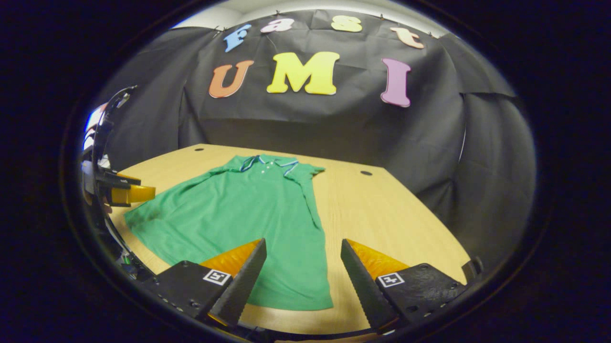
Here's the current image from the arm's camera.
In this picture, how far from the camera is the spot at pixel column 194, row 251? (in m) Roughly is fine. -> Looking through the camera, the spot at pixel column 194, row 251 is about 0.16 metres away.
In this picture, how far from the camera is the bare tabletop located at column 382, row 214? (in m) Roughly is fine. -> Looking through the camera, the bare tabletop located at column 382, row 214 is about 0.33 metres away.
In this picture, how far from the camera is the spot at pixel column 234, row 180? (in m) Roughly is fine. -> Looking through the camera, the spot at pixel column 234, row 180 is about 0.41 metres away.
